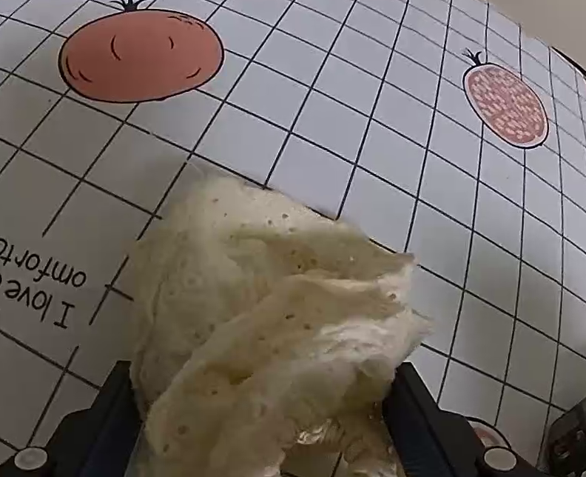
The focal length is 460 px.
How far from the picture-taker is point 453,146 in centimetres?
20.5

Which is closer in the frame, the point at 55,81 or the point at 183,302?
the point at 183,302

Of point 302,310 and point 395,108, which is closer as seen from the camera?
point 302,310

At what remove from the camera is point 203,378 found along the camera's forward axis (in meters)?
0.081

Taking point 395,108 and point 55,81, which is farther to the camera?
point 395,108

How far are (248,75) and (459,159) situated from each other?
0.104 meters

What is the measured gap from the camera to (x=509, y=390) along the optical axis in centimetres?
15.9

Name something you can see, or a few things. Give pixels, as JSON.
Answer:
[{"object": "cream lace scrunchie", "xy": [263, 337]}]

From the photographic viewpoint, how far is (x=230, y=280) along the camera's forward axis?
0.100 m

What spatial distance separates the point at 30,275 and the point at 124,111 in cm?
7.2

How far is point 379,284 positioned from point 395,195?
84 mm

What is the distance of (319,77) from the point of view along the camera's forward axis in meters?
0.197

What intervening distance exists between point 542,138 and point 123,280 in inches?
9.30

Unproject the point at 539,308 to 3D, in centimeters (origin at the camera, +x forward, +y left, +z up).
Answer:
(18.1, -11.1, -3.0)

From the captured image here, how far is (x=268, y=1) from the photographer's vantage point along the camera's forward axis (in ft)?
0.700

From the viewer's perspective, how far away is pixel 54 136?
0.148 m

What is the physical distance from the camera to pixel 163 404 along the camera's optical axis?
0.260 ft

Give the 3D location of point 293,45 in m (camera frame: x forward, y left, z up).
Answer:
(0.203, -0.001, 0.091)
